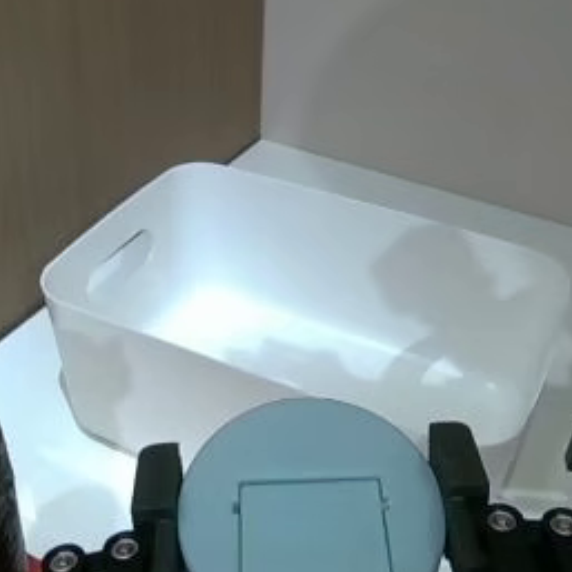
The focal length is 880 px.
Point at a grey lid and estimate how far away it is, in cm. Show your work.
Pixel: (308, 506)
Edge pixels: (182, 533), (441, 514)
Size in pixels = sqrt((441 - 182)^2 + (533 - 514)^2) = 260 px
Physical size: about 4.9 cm
Depth = focal length * physical size / size in pixels = 880 * 4.9 / 260 = 16.6 cm
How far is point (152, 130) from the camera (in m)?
0.770
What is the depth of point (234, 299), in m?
0.702
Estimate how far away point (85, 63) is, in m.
0.662
